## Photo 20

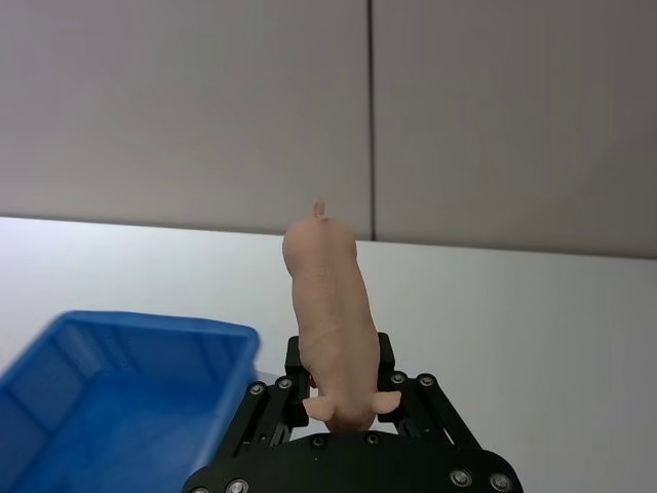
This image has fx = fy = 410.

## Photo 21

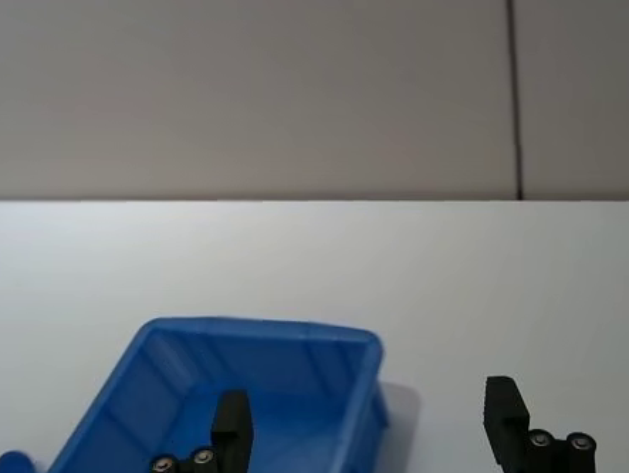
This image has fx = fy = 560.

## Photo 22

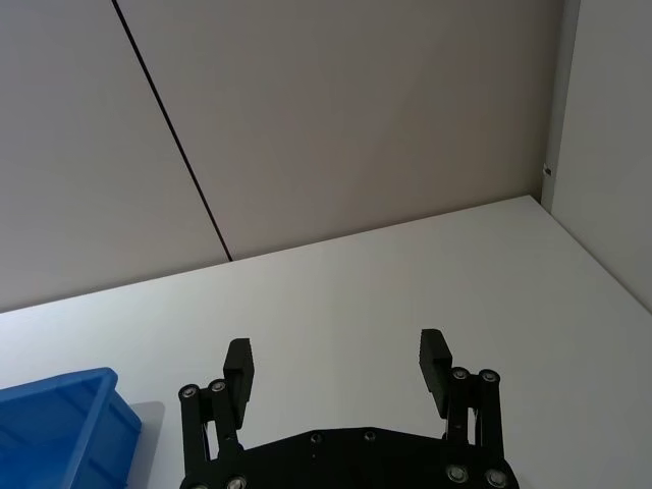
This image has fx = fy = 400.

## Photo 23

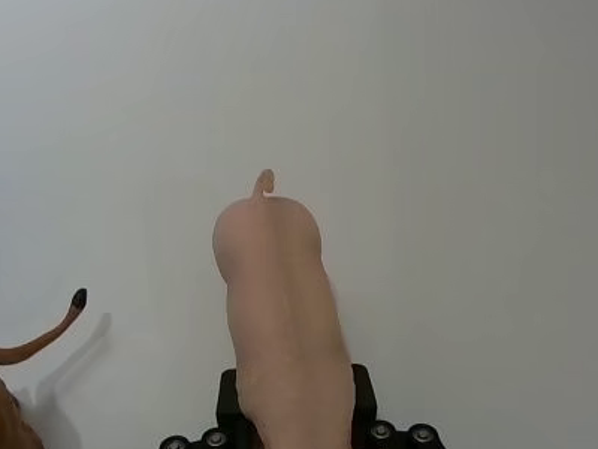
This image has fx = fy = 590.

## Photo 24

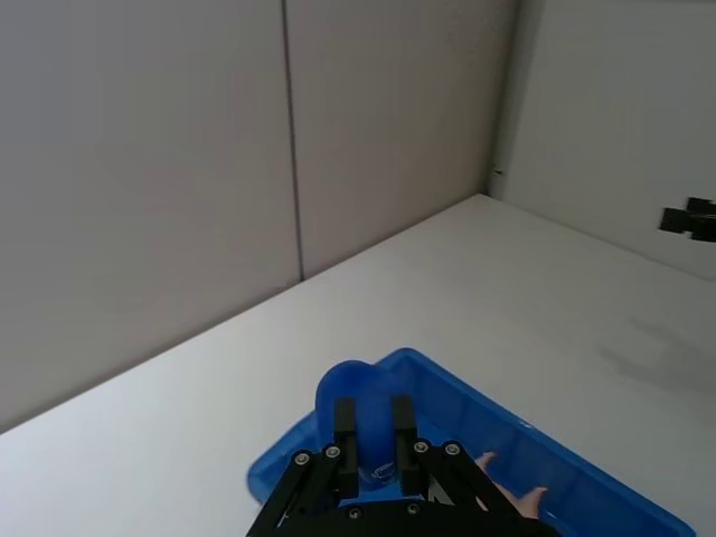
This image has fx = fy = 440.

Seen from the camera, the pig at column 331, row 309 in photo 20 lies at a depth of 149 mm.
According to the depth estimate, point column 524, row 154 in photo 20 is 401 mm from the camera.
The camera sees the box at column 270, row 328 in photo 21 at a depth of 363 mm.
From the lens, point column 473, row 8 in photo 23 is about 296 mm away.
